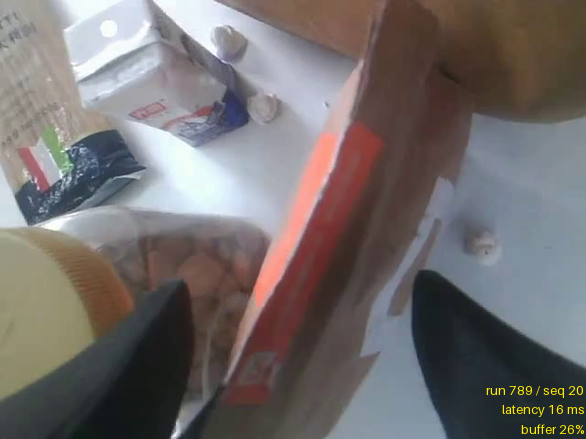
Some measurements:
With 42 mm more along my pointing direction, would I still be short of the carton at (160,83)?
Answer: Yep.
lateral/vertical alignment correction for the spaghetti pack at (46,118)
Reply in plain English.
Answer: Along its own axes, the gripper should go toward the spaghetti pack at (46,118) by 156 mm to the left and 19 mm up.
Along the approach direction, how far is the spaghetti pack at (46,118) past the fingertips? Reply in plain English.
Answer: The approach-axis offset between the TCP and the spaghetti pack at (46,118) is 197 mm.
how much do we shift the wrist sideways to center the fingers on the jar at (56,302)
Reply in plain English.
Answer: Relative to the jaws, the side-to-side position of the jar at (56,302) is 63 mm to the left.
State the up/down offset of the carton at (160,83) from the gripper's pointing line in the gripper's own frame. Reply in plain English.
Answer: The vertical component of the carton at (160,83)'s offset from the gripper axis, in the wrist image, is 51 mm up.
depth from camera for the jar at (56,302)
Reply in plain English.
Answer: The distance between the camera and the jar at (56,302) comes out to 123 mm.
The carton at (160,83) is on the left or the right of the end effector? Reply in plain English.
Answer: The lateral correction needed for the carton at (160,83) is to the left.
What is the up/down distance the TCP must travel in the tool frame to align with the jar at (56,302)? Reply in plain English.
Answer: In the wrist camera image, the vertical offset of the jar at (56,302) from the gripper's pointing line is 3 mm up.
